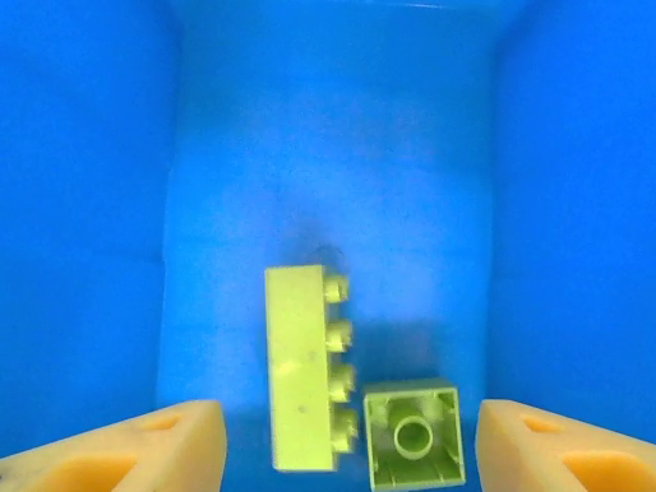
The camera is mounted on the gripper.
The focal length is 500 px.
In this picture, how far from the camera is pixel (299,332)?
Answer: About 160 millimeters.
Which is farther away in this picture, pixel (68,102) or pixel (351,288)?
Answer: Pixel (351,288).
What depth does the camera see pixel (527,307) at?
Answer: About 160 millimeters.
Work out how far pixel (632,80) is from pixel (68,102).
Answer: About 131 millimeters.
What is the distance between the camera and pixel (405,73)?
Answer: About 200 millimeters.
